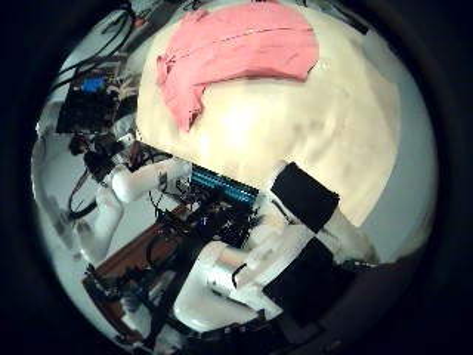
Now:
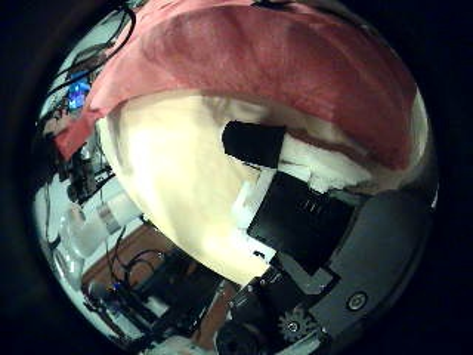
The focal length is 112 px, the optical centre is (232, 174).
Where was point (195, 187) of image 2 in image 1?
[244, 116]
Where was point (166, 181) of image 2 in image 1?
[230, 119]
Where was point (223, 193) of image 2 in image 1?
[253, 114]
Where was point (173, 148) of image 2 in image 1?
[236, 106]
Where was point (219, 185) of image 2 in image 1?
[251, 112]
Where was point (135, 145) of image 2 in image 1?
[210, 111]
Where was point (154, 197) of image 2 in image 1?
[217, 133]
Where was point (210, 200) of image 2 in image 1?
[249, 118]
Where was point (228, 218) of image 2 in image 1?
[254, 122]
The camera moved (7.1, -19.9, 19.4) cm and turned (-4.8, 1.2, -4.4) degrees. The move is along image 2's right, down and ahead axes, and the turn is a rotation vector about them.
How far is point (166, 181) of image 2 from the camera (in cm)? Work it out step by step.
Same point in image 1: (230, 119)
Lens distortion: too large to triangulate
Estimated depth ≈ 10.8 cm
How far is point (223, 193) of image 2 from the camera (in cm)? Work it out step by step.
Same point in image 1: (253, 114)
Lens distortion: too large to triangulate
Estimated depth ≈ 7.9 cm
